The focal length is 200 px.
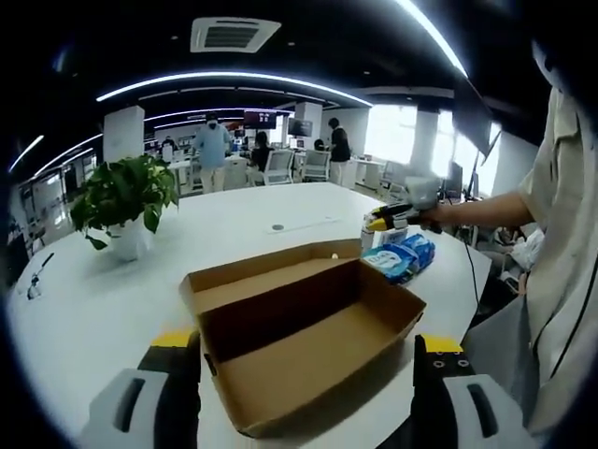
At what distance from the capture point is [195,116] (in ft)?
15.10

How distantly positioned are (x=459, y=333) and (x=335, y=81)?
5.13 metres

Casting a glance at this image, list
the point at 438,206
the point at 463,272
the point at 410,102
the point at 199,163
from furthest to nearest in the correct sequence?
1. the point at 410,102
2. the point at 199,163
3. the point at 463,272
4. the point at 438,206

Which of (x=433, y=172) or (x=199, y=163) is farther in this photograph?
(x=433, y=172)

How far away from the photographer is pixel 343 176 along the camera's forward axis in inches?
140.46

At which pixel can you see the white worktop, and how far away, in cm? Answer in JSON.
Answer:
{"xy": [234, 224], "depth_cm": 64.1}

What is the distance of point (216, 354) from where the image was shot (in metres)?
0.23

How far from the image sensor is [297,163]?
3573 millimetres

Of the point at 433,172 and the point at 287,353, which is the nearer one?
the point at 287,353

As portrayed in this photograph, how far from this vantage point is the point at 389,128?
413.8 cm

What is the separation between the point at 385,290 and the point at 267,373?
23.0 centimetres

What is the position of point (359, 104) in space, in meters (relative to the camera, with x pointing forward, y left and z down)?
(4.465, -1.455, -4.014)

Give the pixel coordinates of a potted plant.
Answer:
[126,201]

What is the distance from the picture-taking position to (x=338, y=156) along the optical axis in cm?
332.2

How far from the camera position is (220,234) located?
1.884 ft

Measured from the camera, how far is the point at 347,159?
335.2 centimetres

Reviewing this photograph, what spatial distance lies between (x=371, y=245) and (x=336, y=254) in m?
0.12

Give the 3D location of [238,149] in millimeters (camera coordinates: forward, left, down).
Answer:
(4717, 1914, -2613)

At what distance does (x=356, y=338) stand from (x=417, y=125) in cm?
505.1

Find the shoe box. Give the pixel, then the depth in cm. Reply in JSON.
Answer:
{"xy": [304, 341], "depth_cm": 28.6}
